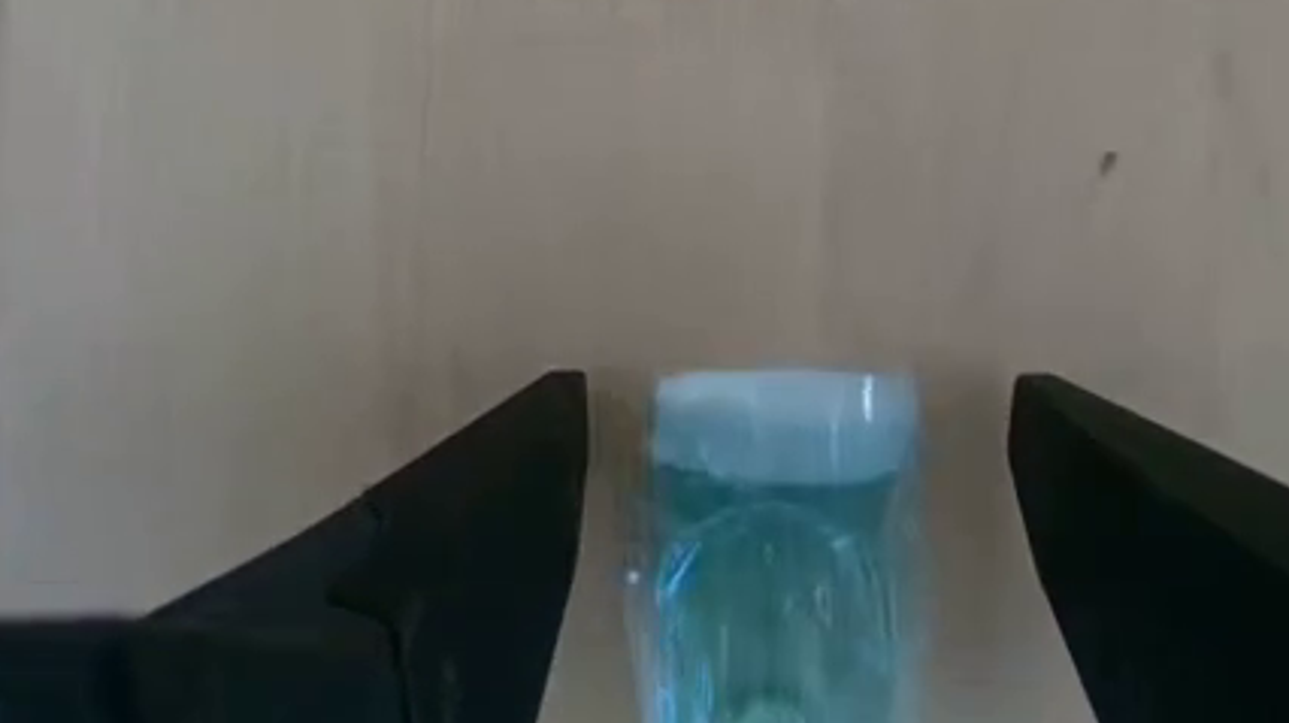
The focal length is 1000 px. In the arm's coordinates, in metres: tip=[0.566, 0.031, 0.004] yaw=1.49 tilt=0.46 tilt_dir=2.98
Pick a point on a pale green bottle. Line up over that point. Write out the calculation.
Pale green bottle: pixel (779, 573)
Where the gripper would land: (793, 421)
Offset right in the image ≈ -0.002 m
Offset up in the image ≈ -0.017 m
Image right, in the arm's axes = (cos(yaw), sin(yaw)) = (cos(1.49), sin(1.49)) = (0.081, 0.997)
Image up, in the arm's axes = (-sin(yaw), cos(yaw)) = (-0.997, 0.081)
Move = offset right × image right + offset up × image up = -0.002 × (0.081, 0.997) + (-0.017) × (-0.997, 0.081) = (0.017, -0.003) m
Target = tip + move = (0.566, 0.031) + (0.017, -0.003) = (0.583, 0.028) m
Distance to move = √(0.017² + (-0.003)²) = 0.017 m
Lined up already (within 0.02 m)? 0.017 < 0.02, so yes
